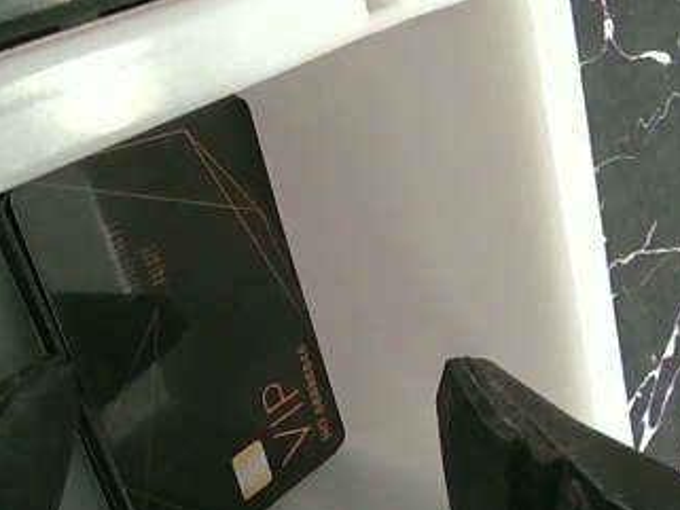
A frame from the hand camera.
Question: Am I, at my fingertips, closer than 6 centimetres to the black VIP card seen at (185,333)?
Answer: yep

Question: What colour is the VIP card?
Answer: Black

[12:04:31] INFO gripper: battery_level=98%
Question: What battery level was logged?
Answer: The logged battery level was 98%.

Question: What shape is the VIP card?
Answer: Rectangular

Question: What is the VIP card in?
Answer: A white container

